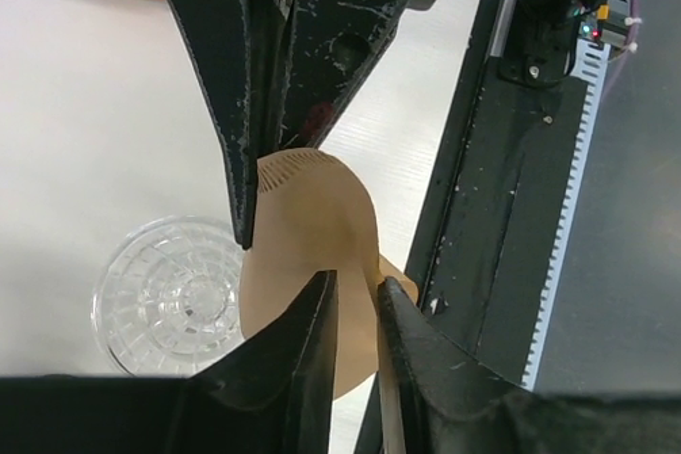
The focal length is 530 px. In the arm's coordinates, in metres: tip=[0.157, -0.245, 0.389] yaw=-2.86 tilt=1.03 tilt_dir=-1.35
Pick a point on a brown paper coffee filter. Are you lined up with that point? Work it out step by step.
Brown paper coffee filter: at (314, 224)
Where the gripper would land if lowered vertically: (354, 289)
Offset right in the image ≈ -0.012 m
Offset up in the image ≈ 0.016 m
Image right, in the arm's axes = (cos(yaw), sin(yaw)) = (cos(-2.86), sin(-2.86)) = (-0.961, -0.278)
Image up, in the arm's axes = (-sin(yaw), cos(yaw)) = (0.278, -0.961)
Move = offset right × image right + offset up × image up = -0.012 × (-0.961, -0.278) + 0.016 × (0.278, -0.961) = (0.016, -0.012) m
Goal = tip + move = (0.157, -0.245) + (0.016, -0.012) = (0.173, -0.257) m
Distance to move = √(0.016² + (-0.012)²) = 0.02000 m
Lined up (within 0.02 m)? 0.02000 ≥ 0.02, so no
